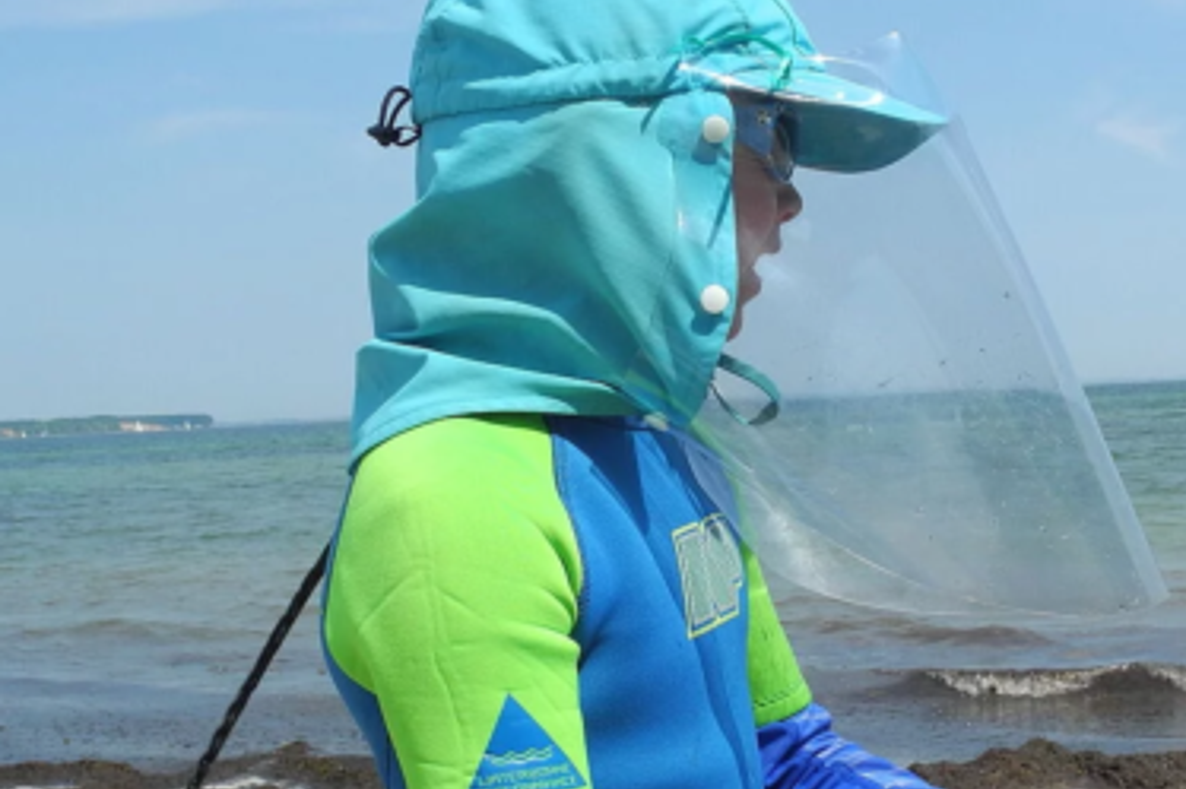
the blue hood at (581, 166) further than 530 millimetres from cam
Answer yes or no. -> Yes
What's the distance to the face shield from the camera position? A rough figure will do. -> The depth of the face shield is 1347 millimetres.
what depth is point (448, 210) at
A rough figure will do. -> Judging by eye, point (448, 210) is 1178 millimetres from the camera.
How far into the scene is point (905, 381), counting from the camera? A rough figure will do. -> Measured from the camera, point (905, 381) is 1348 millimetres away.
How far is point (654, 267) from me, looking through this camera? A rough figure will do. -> Looking through the camera, point (654, 267) is about 1174 millimetres away.
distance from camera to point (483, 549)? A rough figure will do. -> The depth of point (483, 549) is 1093 millimetres.
